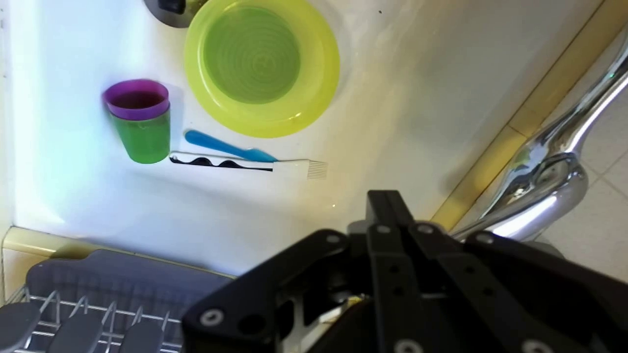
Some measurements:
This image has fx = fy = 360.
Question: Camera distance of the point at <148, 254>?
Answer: 48.4 cm

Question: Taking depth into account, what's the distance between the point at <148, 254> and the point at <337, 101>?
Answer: 34.0 cm

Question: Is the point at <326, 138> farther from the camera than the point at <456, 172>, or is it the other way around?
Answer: the point at <326, 138>

